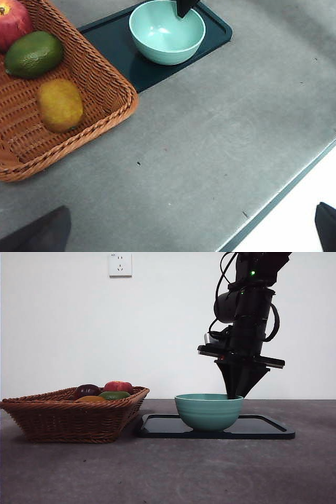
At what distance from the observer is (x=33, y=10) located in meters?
0.54

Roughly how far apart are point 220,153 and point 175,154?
66mm

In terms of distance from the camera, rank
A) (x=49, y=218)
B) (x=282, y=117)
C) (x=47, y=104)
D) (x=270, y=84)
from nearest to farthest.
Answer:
(x=49, y=218) < (x=47, y=104) < (x=282, y=117) < (x=270, y=84)

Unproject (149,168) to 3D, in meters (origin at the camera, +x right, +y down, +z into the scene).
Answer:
(-0.025, 0.058, 0.452)

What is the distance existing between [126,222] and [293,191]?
23.1 centimetres

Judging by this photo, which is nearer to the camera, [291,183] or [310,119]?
[291,183]

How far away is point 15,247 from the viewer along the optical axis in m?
0.09

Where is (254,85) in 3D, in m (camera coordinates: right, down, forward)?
(0.147, -0.069, 0.554)

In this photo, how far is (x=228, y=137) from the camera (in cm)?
49.1

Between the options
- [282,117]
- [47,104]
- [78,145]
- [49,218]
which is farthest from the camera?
[282,117]

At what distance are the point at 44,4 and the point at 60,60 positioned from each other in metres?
0.10

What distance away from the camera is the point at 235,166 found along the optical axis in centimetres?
46.5

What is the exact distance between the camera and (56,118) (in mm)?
429

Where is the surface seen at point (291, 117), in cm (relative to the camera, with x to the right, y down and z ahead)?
(20.0, -1.5, 52.3)

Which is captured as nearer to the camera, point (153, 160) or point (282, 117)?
point (153, 160)

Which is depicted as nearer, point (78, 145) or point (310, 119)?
point (78, 145)

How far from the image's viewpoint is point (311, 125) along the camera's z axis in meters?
0.52

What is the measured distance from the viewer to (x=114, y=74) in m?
0.45

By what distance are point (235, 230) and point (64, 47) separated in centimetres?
35.9

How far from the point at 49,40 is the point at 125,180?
0.738 feet

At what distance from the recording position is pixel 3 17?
0.47 m

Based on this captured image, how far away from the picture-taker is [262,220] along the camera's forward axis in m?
0.43

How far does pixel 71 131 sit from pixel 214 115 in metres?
0.21
